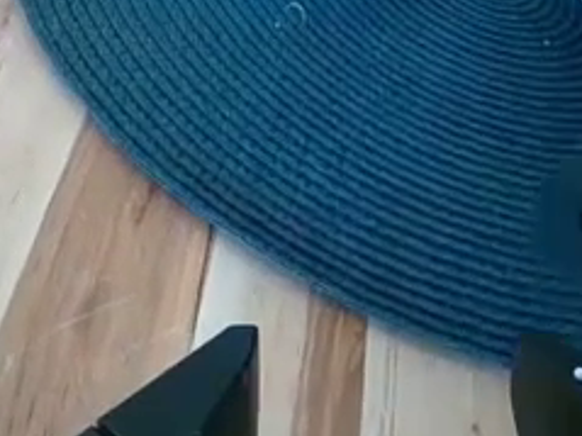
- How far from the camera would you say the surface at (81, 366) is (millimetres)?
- 184 mm.
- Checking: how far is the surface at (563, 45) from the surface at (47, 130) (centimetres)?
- 20.3 cm.
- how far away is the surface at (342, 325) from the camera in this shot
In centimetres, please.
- 20.9 cm.
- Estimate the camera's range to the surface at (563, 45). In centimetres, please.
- 31.3 cm.
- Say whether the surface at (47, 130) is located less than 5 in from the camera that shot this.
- No.
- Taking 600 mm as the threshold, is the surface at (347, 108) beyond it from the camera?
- No.
